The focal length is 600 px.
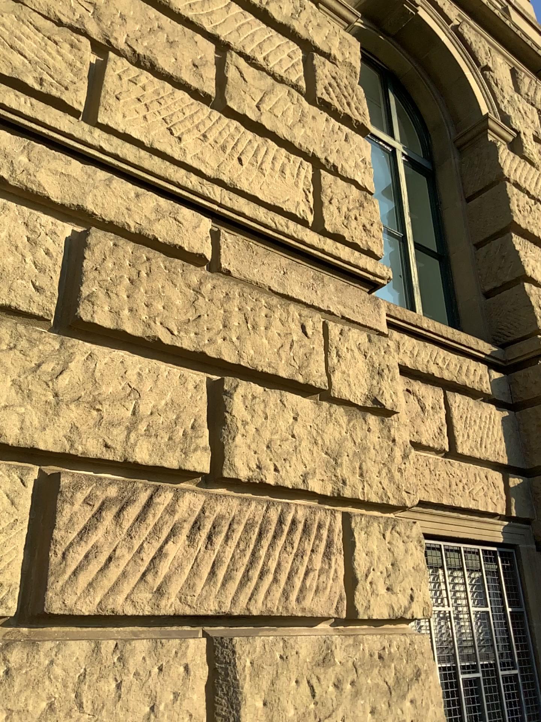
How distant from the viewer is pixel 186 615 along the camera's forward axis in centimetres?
210

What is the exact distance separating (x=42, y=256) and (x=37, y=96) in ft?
2.47

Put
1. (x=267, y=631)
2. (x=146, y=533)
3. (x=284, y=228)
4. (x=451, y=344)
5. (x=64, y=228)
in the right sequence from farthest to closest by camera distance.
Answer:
(x=451, y=344) → (x=284, y=228) → (x=64, y=228) → (x=267, y=631) → (x=146, y=533)

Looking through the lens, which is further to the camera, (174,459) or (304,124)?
(304,124)

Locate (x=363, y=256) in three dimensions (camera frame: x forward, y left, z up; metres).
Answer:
(3.53, -0.55, 0.57)

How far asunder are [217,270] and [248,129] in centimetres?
101

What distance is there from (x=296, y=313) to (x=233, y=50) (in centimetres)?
166

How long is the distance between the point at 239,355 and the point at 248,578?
0.93m

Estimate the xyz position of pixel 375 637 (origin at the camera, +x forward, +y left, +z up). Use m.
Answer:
(2.49, -0.44, -1.18)

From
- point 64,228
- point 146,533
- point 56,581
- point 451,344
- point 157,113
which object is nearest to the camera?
point 56,581

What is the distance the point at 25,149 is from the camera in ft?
7.81

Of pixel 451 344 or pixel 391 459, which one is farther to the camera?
pixel 451 344

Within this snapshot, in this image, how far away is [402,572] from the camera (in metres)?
2.74

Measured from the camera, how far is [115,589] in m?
1.91

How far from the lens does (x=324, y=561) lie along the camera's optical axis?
2473 millimetres

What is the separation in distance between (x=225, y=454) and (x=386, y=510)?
1.07 metres

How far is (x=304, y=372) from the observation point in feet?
9.38

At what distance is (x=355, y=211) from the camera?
12.0 ft

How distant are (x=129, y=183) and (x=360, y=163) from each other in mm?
1811

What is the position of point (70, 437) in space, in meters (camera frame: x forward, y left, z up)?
(2.03, 0.67, -0.28)

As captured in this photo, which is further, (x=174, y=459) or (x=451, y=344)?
(x=451, y=344)

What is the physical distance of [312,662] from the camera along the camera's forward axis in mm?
2262

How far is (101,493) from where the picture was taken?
201 centimetres
